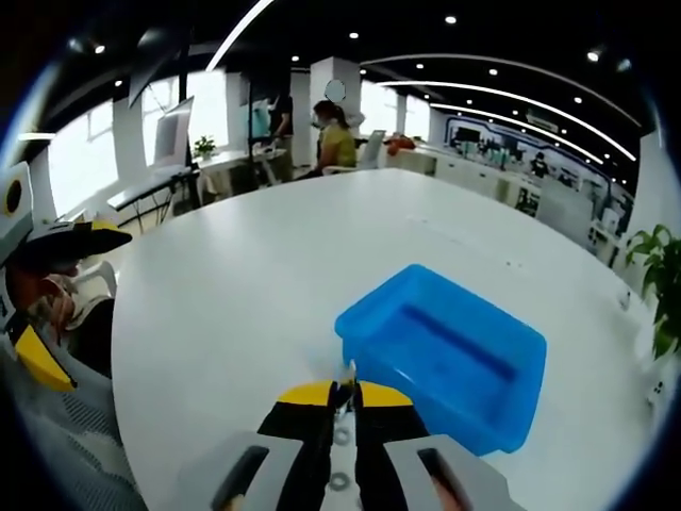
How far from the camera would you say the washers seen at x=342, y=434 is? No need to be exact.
Its depth is about 14 cm.
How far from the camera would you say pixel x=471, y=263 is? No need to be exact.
Its depth is about 34 cm.
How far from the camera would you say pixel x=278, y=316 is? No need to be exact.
Its depth is about 23 cm.
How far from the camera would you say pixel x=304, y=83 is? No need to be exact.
Its depth is about 327 cm.
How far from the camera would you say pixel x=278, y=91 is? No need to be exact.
Its depth is about 115 cm.
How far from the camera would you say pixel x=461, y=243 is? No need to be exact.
Its depth is about 39 cm.
